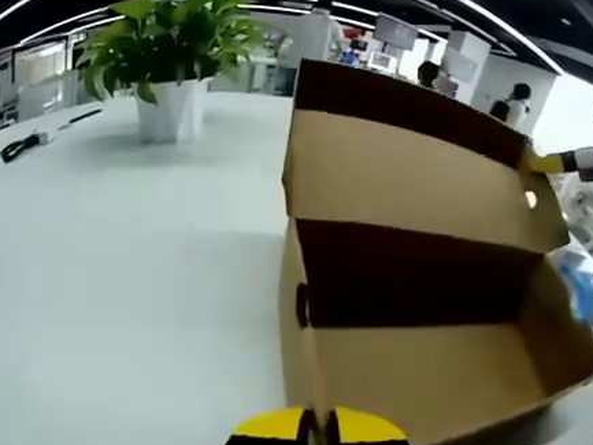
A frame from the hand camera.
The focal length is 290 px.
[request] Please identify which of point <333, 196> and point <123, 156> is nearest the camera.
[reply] Point <333, 196>.
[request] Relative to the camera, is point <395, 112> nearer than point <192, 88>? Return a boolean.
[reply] True
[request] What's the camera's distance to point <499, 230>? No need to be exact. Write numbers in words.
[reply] Twenty-four centimetres.
